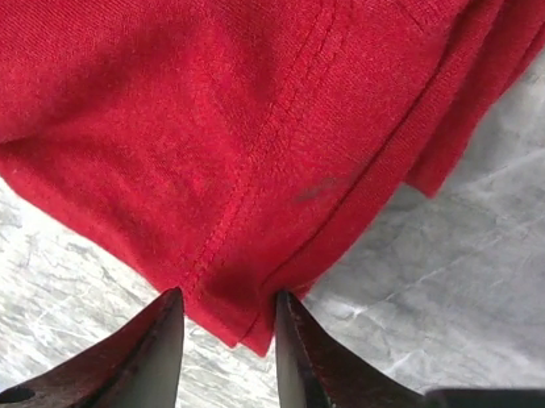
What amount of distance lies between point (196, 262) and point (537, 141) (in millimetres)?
94

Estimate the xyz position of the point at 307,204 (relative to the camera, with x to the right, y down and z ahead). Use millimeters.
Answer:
(8, 0, 124)

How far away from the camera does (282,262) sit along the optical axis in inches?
5.62

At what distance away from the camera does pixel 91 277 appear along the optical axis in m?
0.212

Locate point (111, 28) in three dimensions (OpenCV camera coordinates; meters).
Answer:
(-0.035, -0.038, 0.112)

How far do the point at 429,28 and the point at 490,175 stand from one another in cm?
4.3

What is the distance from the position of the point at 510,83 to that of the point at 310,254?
0.063 meters

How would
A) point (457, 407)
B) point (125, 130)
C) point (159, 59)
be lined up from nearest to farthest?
point (457, 407)
point (159, 59)
point (125, 130)

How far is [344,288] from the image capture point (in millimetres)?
153

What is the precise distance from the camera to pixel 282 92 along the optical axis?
0.364 ft

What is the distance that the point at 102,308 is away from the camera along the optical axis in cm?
22.4

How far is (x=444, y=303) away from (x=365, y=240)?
27 mm

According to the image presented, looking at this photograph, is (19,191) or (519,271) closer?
(519,271)

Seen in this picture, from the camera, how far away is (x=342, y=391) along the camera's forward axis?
77 millimetres

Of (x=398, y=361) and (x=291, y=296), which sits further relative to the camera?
(x=398, y=361)

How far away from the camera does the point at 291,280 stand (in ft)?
0.483

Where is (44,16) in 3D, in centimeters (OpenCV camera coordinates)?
(-5.2, -4.3, 11.8)

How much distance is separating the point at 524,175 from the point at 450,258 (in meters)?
0.029

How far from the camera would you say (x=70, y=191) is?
0.507 feet

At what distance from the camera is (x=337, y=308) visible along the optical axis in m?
0.159

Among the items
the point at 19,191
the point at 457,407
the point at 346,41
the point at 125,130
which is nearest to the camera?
the point at 457,407

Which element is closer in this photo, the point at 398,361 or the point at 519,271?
the point at 519,271

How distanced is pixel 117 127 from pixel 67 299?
0.123 metres
